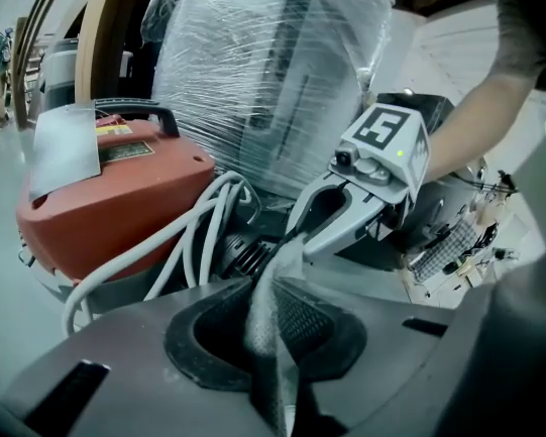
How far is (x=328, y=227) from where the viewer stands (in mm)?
150

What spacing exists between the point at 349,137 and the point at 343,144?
1.2 cm

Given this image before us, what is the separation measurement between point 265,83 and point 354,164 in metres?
0.310

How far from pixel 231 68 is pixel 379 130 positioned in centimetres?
35.8

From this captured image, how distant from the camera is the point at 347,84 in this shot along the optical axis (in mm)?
301

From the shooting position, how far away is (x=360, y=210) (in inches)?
5.51

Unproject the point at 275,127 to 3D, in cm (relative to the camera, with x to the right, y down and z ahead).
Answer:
(0.9, -23.7, 35.9)

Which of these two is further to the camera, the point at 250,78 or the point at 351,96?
the point at 351,96

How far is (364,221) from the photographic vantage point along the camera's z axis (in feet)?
0.445

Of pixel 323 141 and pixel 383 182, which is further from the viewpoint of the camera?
pixel 323 141

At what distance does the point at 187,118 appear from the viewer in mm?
326

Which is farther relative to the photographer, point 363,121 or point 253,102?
point 253,102

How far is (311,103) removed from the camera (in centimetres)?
32.6

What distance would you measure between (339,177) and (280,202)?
357 mm

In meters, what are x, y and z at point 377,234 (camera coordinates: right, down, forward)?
(0.133, 0.022, 0.176)

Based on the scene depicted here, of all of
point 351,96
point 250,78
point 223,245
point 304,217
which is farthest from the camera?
point 351,96

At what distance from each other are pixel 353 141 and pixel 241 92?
1.020 feet

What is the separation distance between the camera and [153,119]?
32.7 centimetres

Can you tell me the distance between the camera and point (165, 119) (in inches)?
4.73

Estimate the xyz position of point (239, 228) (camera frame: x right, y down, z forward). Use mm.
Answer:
(-30, 9, 136)

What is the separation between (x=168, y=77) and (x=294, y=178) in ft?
1.557

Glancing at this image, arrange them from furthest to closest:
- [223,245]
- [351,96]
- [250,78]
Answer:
1. [351,96]
2. [250,78]
3. [223,245]

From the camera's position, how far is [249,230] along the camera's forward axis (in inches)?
5.46
